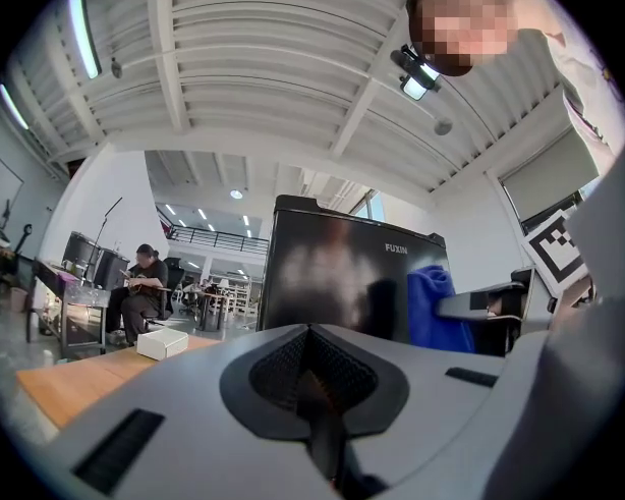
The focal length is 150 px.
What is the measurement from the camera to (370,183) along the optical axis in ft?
6.499

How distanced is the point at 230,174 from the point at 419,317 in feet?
19.270

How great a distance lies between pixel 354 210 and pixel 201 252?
5.976 m

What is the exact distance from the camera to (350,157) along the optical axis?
5.990ft

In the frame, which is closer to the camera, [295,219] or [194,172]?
[295,219]

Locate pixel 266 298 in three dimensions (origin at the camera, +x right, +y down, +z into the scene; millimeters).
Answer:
(-57, 61, 181)

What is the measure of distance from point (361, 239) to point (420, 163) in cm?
249.7

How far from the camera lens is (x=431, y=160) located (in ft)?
5.601

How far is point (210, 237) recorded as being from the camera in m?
5.097

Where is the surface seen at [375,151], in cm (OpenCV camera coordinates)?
(82.8, -129.7, 174.5)

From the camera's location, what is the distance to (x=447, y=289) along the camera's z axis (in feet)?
0.506

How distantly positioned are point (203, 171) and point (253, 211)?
7.824ft

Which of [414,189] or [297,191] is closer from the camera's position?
[414,189]

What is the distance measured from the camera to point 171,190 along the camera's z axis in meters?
4.460

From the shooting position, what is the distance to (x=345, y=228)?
236mm

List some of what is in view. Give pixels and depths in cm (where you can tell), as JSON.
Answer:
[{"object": "fridge", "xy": [340, 288], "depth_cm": 20.5}, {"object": "cloth", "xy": [430, 308], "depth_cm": 15.4}, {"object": "seated person", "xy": [138, 288]}]

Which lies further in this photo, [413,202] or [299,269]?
[413,202]

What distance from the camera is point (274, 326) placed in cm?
17.1
